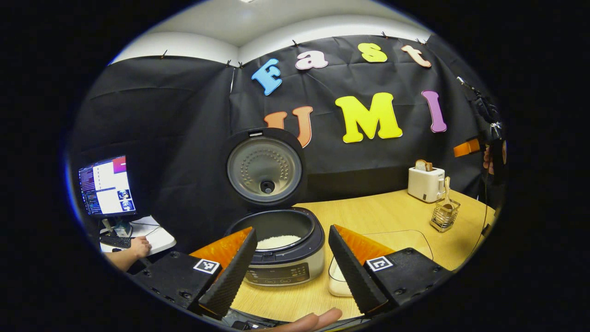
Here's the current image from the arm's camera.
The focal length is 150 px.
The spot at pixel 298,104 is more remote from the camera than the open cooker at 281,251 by 58 cm.
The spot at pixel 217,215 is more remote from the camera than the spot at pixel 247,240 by 69 cm.
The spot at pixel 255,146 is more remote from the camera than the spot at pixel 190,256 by 27 cm.
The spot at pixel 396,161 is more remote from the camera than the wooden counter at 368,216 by 13 cm.
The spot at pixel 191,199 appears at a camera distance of 70 cm.
